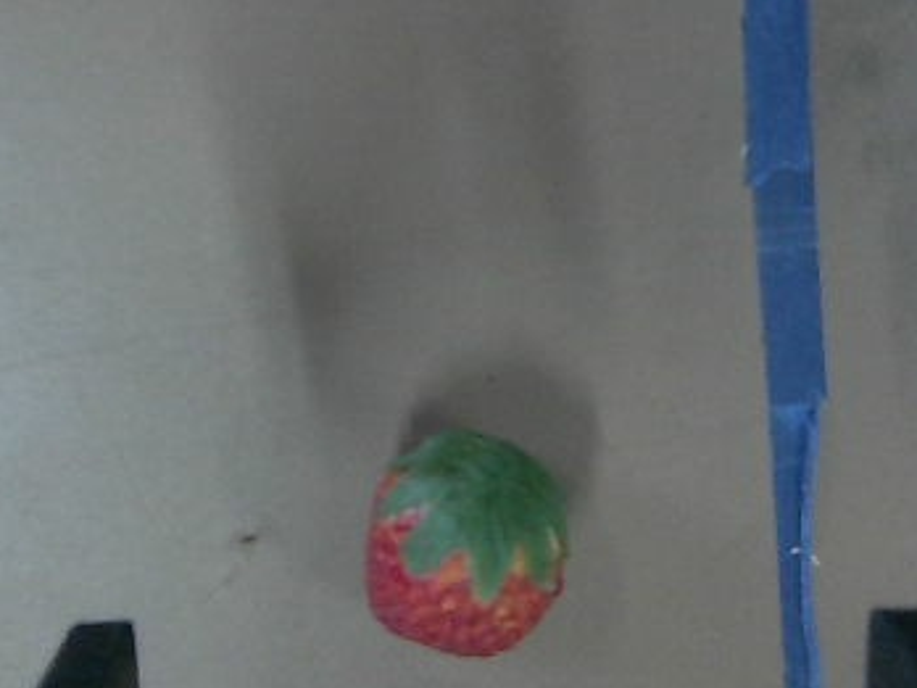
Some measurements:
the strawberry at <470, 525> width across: 0.029 metres
